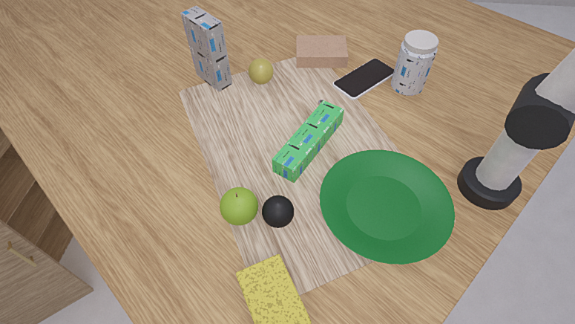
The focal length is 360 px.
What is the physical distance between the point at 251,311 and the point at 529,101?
0.451 m

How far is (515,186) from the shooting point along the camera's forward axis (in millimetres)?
597

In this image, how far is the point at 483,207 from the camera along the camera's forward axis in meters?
0.606

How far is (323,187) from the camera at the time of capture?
0.615 metres

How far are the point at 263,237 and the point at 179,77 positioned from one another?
0.461 metres

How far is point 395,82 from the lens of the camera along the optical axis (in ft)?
2.543

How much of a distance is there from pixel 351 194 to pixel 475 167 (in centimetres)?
22.0

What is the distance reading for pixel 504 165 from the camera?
0.549 m

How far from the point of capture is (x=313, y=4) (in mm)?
1023

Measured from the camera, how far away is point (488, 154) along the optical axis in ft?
1.890

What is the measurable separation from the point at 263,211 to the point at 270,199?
0.022 metres

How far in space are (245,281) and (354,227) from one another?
0.198m

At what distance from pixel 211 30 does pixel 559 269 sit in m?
1.664

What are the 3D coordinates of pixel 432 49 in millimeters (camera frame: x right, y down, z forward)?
(279, -217, 692)

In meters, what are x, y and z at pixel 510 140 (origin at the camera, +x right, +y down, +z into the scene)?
(0.322, -0.032, 0.520)

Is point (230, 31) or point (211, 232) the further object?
point (230, 31)

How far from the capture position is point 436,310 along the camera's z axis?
51.2 centimetres

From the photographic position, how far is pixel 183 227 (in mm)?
596

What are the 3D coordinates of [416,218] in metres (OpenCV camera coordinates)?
(0.214, 0.094, 0.595)
